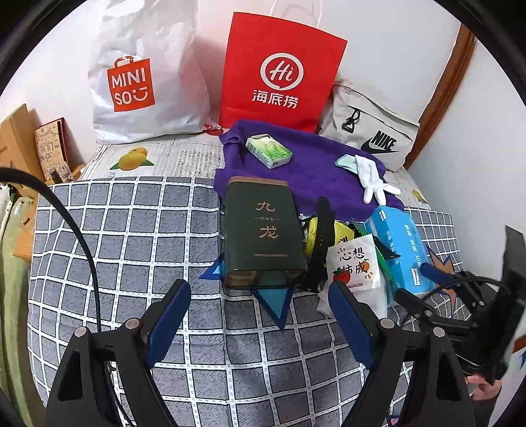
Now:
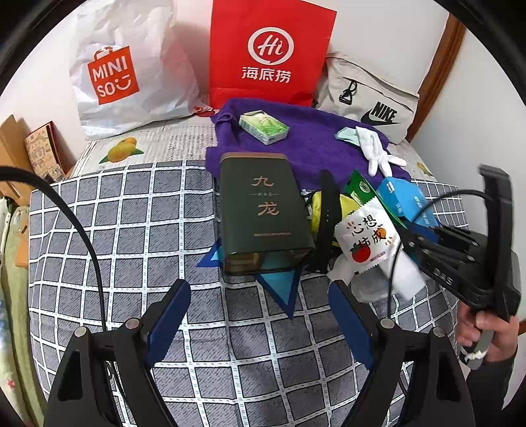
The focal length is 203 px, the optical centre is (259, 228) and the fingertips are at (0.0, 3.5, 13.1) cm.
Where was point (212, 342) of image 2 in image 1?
[209, 347]
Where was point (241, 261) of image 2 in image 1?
[240, 276]
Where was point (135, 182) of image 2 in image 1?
[146, 194]
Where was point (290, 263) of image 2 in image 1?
[284, 282]
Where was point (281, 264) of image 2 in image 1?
[276, 282]
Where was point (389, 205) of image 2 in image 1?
[380, 233]
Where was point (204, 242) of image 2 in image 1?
[208, 256]
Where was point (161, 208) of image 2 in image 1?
[169, 221]
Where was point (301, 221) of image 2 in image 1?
[297, 244]
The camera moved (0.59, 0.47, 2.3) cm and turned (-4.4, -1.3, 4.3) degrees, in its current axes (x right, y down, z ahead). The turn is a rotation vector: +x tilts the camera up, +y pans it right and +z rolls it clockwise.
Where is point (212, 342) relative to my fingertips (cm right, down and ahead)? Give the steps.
In image 1: (209, 347)
Lens distortion: too large to triangulate
Depth ≈ 15.9 cm
Right of the camera ≈ -4.3 cm
Down from the camera ≈ 10.3 cm
From the fingertips = (right, down, depth) - fingertips = (-4.3, 10.3, 15.9) - (0.0, 3.5, 13.1) = (-4.3, 6.8, 2.8) cm
Between the fingers? no
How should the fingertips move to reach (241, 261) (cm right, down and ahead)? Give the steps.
In image 1: (240, 276)
Lens distortion: small
With the camera's turn undone = (240, 276) rotated by (4.4, 1.3, -4.3) degrees = (248, 261)
Parallax in x = 248 - 241 = 7 px, too small to triangulate
Depth ≈ 17.4 cm
Right of the camera = (x - centre x) * depth / focal length = (241 - 259) * 17.4 / 203 = -1.5 cm
Down from the camera = (y - centre y) * depth / focal length = (261 - 228) * 17.4 / 203 = 2.8 cm
From the fingertips = (right, down, depth) - fingertips = (-1.5, 2.8, 17.4) - (0.0, 3.5, 13.1) = (-1.5, -0.7, 4.3) cm
Between the fingers? no
